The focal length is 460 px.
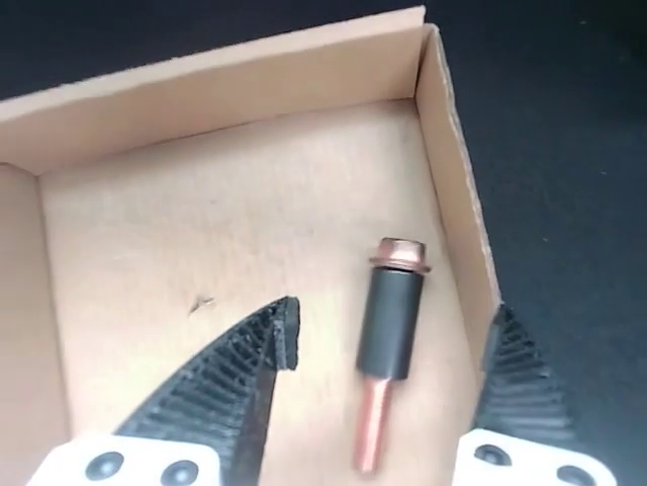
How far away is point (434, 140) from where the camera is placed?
0.165m

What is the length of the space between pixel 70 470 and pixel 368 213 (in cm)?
12.7

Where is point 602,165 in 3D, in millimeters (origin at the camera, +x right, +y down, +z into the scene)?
(102, -26, 166)

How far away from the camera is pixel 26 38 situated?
204 mm

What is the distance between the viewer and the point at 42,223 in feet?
0.613

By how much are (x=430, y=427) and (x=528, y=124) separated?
11.6cm

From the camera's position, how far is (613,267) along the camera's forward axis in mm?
163

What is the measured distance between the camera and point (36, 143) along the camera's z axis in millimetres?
166

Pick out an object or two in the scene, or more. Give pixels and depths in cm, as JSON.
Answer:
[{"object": "cardboard box", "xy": [203, 213], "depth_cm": 18.2}]

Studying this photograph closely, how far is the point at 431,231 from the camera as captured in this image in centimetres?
17.2

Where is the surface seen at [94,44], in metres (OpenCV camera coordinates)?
(-0.097, -0.083, 0.200)

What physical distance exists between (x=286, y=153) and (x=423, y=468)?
12.6 cm

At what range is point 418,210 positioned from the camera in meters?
0.173

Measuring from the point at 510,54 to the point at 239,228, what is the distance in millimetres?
122

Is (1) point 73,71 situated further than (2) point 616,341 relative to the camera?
Yes

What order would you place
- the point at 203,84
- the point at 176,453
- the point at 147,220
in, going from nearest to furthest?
the point at 176,453
the point at 203,84
the point at 147,220

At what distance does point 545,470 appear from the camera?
0.242 ft

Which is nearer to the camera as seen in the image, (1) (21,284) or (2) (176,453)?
(2) (176,453)
